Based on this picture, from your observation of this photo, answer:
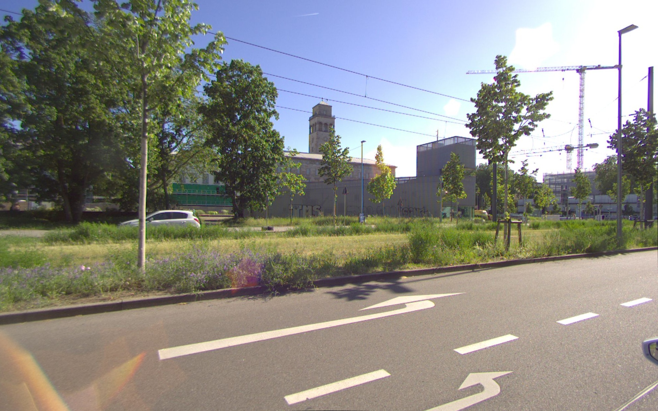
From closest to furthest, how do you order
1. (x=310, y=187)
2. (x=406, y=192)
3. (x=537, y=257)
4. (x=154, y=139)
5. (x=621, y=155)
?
(x=537, y=257) < (x=154, y=139) < (x=621, y=155) < (x=310, y=187) < (x=406, y=192)

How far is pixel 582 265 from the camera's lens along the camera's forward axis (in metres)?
8.71

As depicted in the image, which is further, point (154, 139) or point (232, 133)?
point (232, 133)

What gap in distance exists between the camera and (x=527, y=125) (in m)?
10.0

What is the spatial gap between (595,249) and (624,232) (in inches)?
196

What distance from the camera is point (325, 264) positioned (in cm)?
739

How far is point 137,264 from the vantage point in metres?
5.58

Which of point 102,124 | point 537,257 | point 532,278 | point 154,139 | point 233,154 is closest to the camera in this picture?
point 532,278

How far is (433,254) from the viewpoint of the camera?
871 cm

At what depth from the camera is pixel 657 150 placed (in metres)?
16.4

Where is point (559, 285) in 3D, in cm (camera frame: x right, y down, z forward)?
(433, 140, 640)

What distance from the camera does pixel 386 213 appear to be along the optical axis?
3944 cm

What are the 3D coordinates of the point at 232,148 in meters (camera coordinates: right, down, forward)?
(-9.36, -5.42, 32.02)

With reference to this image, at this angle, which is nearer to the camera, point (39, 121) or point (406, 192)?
point (39, 121)

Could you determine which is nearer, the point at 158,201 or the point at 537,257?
the point at 537,257

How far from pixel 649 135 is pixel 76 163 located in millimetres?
37539

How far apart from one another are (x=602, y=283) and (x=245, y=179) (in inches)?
1248

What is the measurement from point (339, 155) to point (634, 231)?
14.8m

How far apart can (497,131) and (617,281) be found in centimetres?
507

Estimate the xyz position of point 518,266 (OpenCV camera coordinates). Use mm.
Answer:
(4554, 1376, 8245)

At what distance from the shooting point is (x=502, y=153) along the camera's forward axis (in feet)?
35.9

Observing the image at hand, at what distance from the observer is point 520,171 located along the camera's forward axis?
3185 cm

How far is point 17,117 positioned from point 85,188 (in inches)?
314
